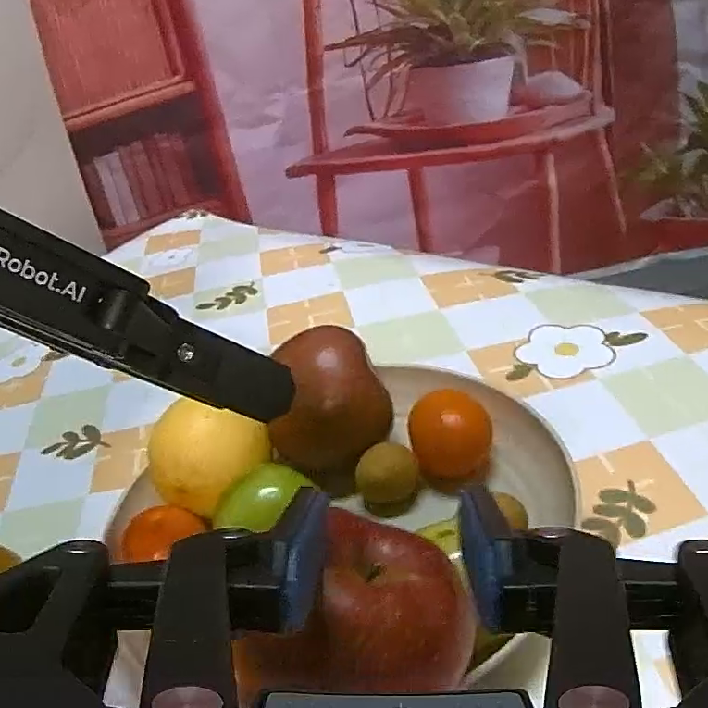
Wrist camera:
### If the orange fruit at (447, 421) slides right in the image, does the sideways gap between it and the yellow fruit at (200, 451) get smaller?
no

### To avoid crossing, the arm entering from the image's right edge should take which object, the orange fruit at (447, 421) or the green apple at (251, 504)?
the orange fruit

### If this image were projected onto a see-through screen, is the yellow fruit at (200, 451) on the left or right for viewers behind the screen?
right

